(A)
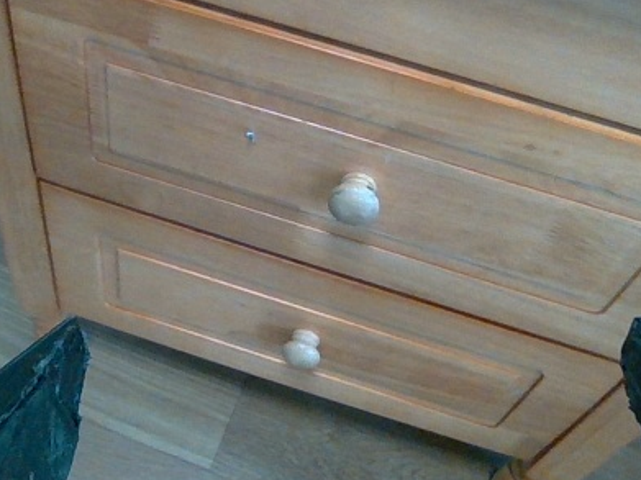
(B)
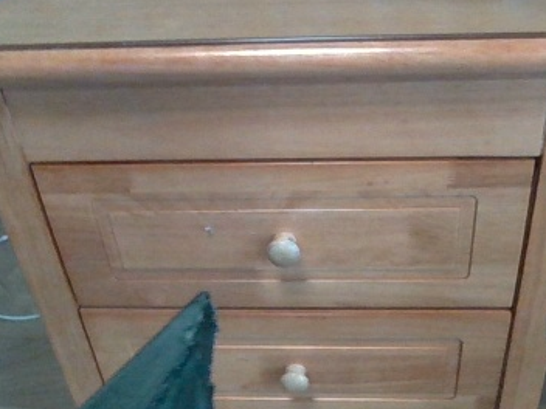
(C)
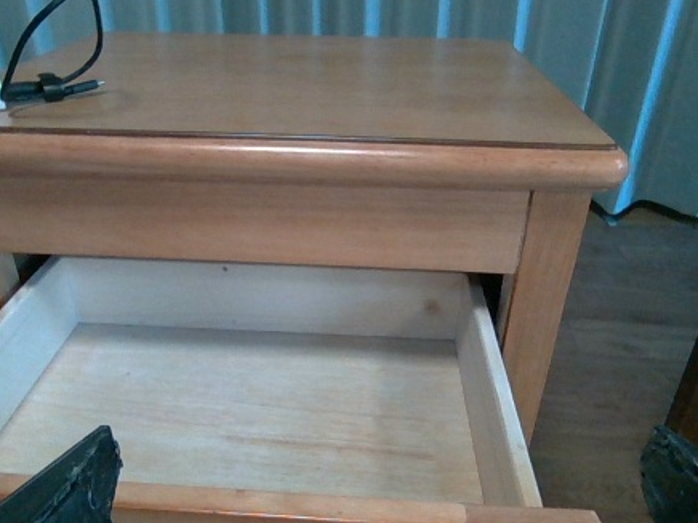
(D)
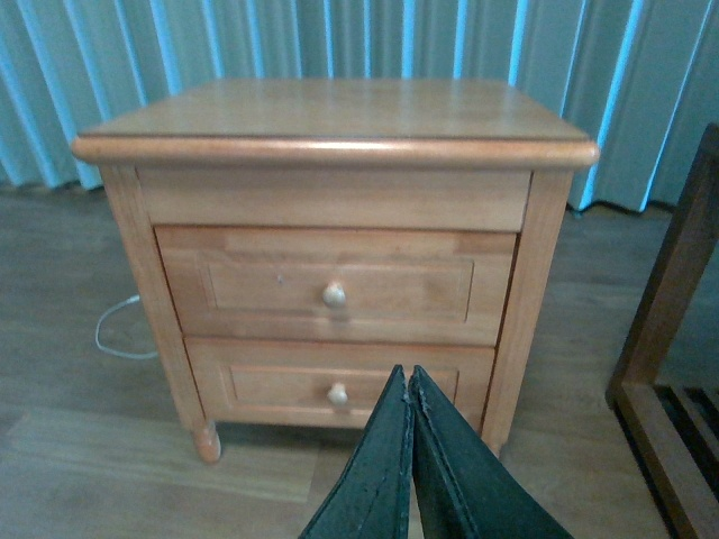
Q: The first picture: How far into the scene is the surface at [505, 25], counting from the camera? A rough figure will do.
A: ~25 cm
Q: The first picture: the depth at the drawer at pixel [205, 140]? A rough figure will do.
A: ~33 cm
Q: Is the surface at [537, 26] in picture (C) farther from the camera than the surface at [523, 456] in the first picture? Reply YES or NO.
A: YES
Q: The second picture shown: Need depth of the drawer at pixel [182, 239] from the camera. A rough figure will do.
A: ~50 cm
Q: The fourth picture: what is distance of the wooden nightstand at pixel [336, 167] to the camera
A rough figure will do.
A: ~40 cm
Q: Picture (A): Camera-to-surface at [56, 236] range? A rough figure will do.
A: ~43 cm
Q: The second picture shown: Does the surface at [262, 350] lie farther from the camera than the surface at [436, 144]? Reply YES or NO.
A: YES
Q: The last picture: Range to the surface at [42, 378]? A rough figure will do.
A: ~83 cm
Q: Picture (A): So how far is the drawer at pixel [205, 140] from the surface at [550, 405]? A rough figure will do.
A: ~28 cm
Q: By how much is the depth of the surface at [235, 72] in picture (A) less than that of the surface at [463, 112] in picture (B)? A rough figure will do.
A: 10 cm
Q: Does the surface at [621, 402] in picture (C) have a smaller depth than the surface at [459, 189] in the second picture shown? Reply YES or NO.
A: NO
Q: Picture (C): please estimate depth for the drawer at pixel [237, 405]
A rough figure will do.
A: ~46 cm
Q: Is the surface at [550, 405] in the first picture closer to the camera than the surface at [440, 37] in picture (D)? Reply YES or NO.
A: YES
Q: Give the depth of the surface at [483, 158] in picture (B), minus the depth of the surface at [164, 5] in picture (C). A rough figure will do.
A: -96 cm
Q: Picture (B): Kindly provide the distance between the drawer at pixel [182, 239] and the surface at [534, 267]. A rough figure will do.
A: ~28 cm
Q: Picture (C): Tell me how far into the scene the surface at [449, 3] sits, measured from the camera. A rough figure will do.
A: ~133 cm
